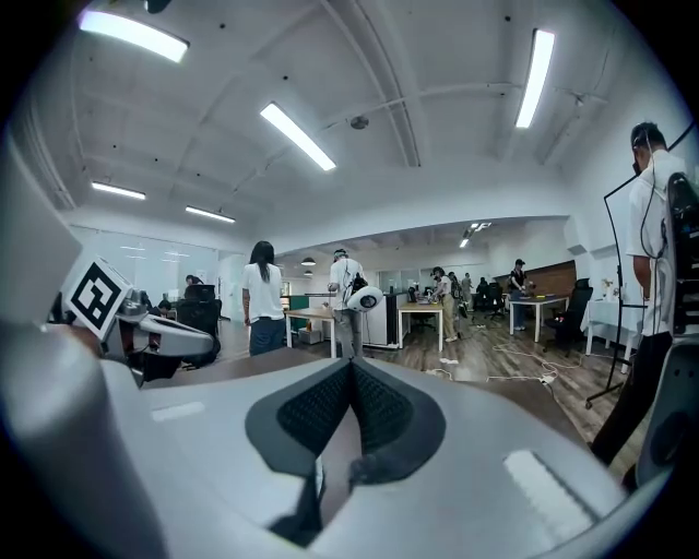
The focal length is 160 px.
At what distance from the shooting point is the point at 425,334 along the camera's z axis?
338.8 cm

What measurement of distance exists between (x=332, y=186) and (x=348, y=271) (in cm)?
244.6

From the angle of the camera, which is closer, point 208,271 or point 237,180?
point 237,180

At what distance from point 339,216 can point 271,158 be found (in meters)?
1.836

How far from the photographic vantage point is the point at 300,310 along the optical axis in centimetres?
276.3

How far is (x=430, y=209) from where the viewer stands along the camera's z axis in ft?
8.142

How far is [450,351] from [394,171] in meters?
3.332

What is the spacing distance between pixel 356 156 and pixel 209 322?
3368 millimetres

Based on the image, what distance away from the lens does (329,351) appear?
107.78 inches

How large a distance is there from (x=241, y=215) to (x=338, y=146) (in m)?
3.986

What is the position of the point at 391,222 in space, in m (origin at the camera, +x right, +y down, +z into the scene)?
(0.685, -0.967, 2.797)

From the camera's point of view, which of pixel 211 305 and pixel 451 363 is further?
pixel 451 363

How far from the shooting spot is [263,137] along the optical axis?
2.114m

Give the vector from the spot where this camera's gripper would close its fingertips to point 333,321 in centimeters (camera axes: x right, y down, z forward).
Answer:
(-24.6, 53.8, 201.2)

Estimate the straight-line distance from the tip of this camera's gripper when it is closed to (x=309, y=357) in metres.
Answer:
0.785

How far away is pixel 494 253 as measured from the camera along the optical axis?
418.0 centimetres

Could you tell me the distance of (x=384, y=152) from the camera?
8.171 ft

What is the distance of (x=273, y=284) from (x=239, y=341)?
9.270ft

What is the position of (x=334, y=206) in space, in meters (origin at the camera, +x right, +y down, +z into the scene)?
(-0.391, -1.513, 3.394)

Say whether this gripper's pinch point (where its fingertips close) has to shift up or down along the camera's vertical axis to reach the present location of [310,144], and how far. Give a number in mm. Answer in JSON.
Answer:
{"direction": "up", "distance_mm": 1597}

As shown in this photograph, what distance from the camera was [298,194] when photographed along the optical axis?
3.921 meters

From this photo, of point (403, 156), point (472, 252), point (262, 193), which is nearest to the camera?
point (403, 156)

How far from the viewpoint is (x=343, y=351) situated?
203.3 centimetres

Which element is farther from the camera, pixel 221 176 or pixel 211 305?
pixel 221 176

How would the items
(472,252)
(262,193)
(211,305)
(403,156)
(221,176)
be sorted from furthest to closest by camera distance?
(472,252) → (262,193) → (221,176) → (403,156) → (211,305)

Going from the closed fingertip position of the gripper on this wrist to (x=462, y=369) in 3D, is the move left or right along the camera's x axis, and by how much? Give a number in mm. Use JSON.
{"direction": "right", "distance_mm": 1389}

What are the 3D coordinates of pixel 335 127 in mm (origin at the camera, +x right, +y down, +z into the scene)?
(-261, -2294, 2005)
